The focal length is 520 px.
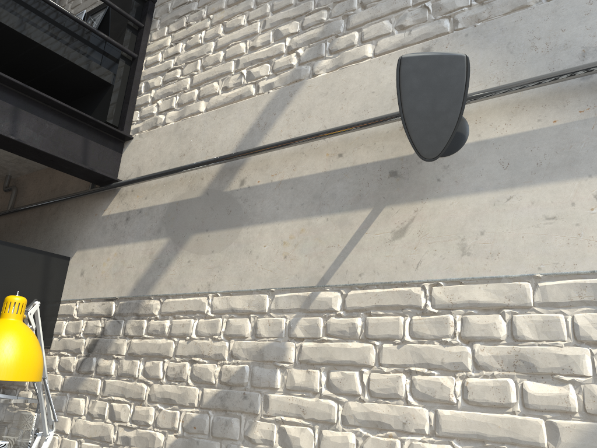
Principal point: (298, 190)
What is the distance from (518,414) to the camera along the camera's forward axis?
3.91 feet

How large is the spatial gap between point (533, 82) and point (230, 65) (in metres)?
1.29

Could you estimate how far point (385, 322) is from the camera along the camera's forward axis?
1.44 meters

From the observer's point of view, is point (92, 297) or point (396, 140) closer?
point (396, 140)

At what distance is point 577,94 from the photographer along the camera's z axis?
52.8 inches

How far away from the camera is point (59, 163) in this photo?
2.22 metres

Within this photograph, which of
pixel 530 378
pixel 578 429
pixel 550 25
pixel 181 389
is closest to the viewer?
pixel 578 429

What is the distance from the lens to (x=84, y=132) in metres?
2.35

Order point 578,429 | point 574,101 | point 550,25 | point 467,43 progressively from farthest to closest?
point 467,43, point 550,25, point 574,101, point 578,429

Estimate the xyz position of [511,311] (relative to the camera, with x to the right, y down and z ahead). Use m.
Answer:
(0.52, 0.30, 1.27)

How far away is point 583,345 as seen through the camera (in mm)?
1160

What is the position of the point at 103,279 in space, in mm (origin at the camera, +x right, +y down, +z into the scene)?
(-855, 391, 2261)

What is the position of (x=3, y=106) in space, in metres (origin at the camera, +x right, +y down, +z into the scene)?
(-1.18, -0.34, 2.06)

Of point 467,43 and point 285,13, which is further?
point 285,13

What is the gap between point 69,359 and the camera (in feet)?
7.28

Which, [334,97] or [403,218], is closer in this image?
[403,218]

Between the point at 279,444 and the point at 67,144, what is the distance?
1.54 metres

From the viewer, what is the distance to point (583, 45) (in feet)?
4.50

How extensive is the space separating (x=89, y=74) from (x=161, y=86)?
341 millimetres

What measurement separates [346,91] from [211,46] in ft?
2.79

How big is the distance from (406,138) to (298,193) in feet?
1.37

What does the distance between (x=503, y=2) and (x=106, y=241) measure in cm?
186

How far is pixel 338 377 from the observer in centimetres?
147
